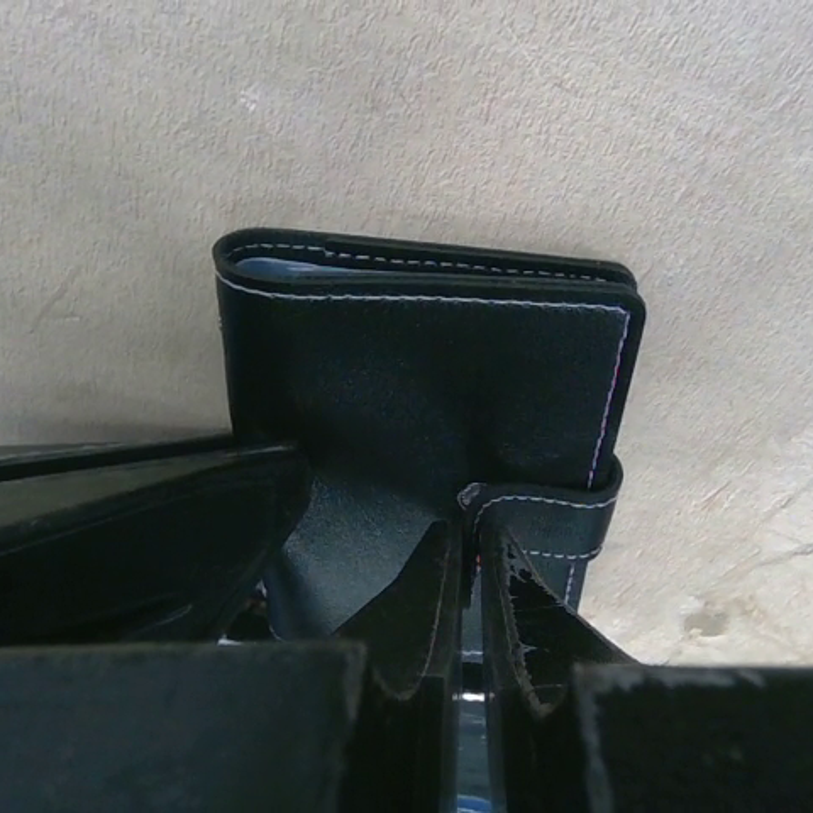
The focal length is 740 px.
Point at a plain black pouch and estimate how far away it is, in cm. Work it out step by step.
Location: (432, 359)
Edge pixels: (240, 437), (626, 395)
Apparent span = sqrt((626 - 240)^2 + (437 - 395)^2) = 388 px
True span ≈ 7.7 cm
Depth = focal length * true span / apparent span = 740 * 7.7 / 388 = 14.7 cm
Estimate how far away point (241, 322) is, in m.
0.132
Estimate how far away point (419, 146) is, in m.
0.125
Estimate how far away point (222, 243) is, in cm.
13.1
